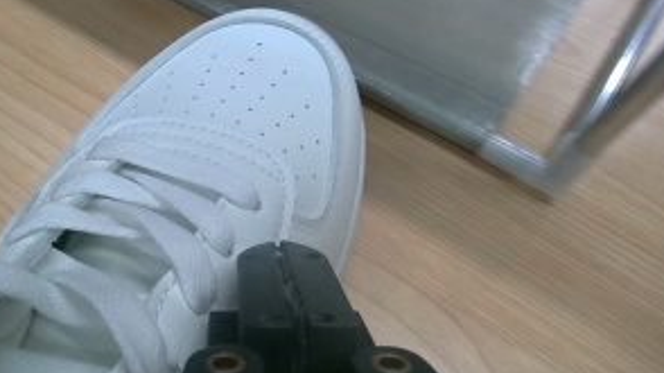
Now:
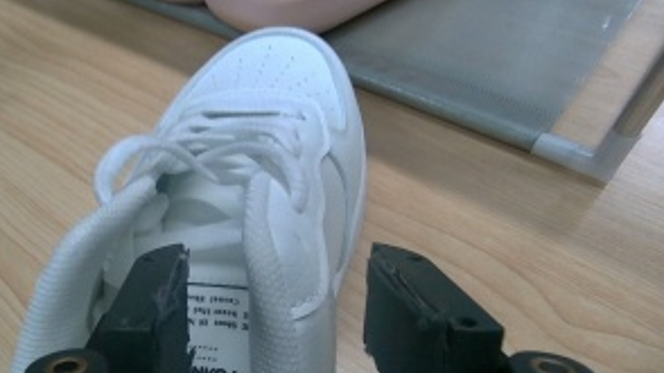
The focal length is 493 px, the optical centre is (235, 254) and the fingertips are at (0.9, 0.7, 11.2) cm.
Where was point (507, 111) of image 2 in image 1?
[453, 98]
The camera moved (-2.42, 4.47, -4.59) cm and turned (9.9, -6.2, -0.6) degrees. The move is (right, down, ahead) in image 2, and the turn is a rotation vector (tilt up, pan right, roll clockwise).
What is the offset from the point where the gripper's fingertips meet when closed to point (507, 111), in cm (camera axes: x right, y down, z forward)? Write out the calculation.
Match in image 1: (453, 98)
Lens distortion: small
With the camera's turn undone = (453, 98) rotated by (-9.9, 6.2, 0.6) degrees = (511, 184)
Shift in y = 184 − 111 = 73 px
Pixels from centre = 184 − 254 = -70 px
Depth = (focal length × move down − pixels from centre × move ahead) ÷ shift = (493 × 4.47 − (-70) × (-4.59)) ÷ 73 = (2203.71 − 321.3) ÷ 73 = 1882.41 ÷ 73 = 25.8 cm
Right of the camera ≈ 14.4 cm
Down from the camera ≈ -7.5 cm
From the fingertips = (right, down, depth) − fingertips = (14.4, -7.5, 25.8) − (0.9, 0.7, 11.2) = (13.5, -8.2, 14.6) cm
Would closing now pinch that exact spot? no
